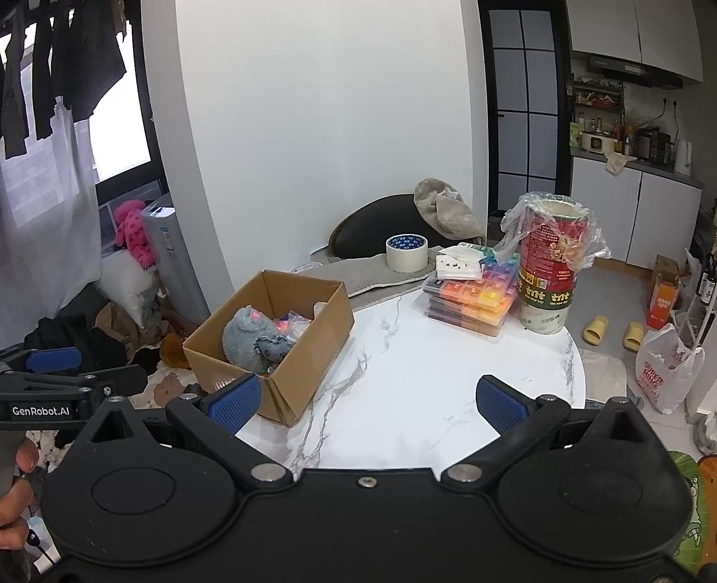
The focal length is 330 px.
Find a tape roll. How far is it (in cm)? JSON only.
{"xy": [407, 251], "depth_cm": 64.0}
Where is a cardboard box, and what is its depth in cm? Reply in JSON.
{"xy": [272, 292], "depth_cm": 54.6}
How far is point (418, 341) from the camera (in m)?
0.505
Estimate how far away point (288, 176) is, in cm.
95.6
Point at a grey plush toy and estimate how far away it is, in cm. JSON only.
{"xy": [247, 324], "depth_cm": 41.0}
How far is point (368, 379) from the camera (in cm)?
45.1
